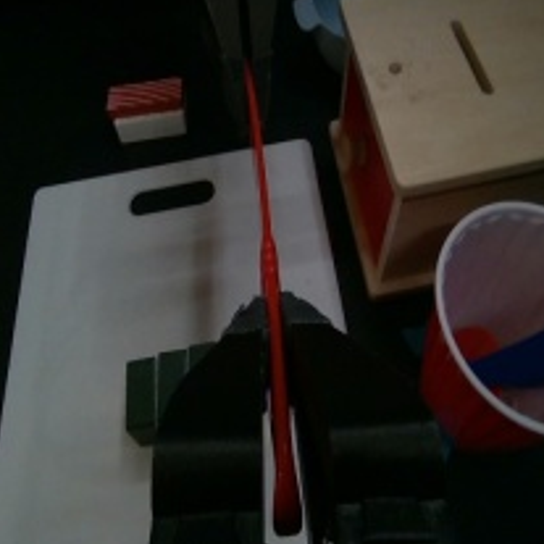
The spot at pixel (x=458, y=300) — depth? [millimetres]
Approximately 272 mm.
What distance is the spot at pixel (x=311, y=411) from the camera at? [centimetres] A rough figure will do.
Approximately 9 cm.
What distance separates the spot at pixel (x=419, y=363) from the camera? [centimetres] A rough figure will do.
Approximately 32 cm.
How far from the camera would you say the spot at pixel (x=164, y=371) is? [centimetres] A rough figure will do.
Approximately 29 cm.
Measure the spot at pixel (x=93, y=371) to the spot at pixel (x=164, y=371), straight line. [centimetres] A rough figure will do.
Approximately 7 cm.
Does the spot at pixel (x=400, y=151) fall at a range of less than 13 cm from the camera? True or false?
False.
